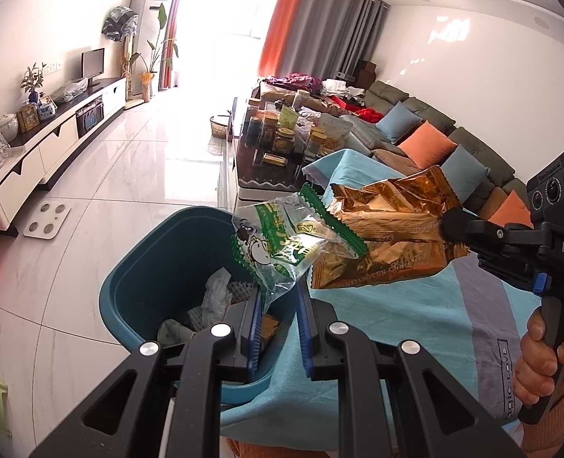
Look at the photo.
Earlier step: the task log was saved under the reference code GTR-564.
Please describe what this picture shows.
In a bright living room, one gripper holds a clear and green wrapper near an open blue bin while another holds a shiny orange-brown packet beside a table covered with a teal cloth.
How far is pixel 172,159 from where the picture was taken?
~1.54 m.
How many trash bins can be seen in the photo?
One bin
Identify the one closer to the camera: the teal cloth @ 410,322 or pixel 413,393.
Pixel 413,393.
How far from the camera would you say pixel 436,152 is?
~1.50 m.
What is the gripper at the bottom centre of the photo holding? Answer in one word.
Wrapper
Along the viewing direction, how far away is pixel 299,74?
~2.57 m.
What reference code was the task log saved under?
The task log was saved under the reference code GTR-564.
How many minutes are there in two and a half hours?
150 minutes
